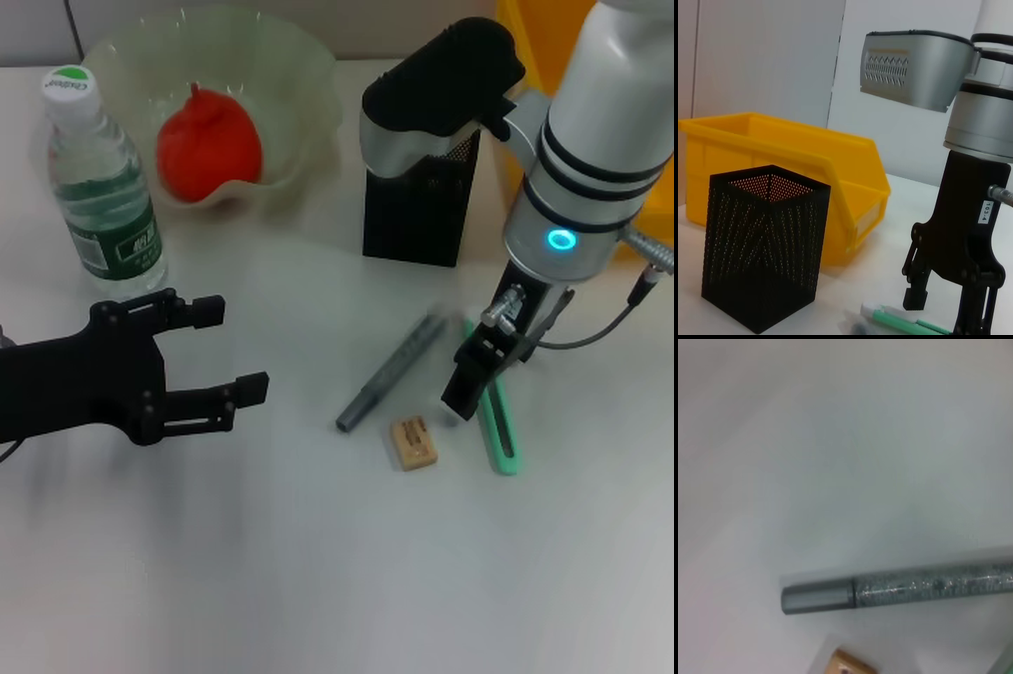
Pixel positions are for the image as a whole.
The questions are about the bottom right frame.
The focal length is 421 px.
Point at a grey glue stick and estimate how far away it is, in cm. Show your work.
Pixel: (919, 587)
Edges: (909, 569), (913, 601)
Size in pixels = sqrt((913 - 909)**2 + (601 - 569)**2) = 32 px
Physical size ~ 1.4 cm
Distance = focal length * physical size / size in pixels = 421 * 1.4 / 32 = 18.4 cm
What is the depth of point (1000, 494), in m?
0.20
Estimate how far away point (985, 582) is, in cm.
18.5
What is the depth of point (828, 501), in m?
0.20
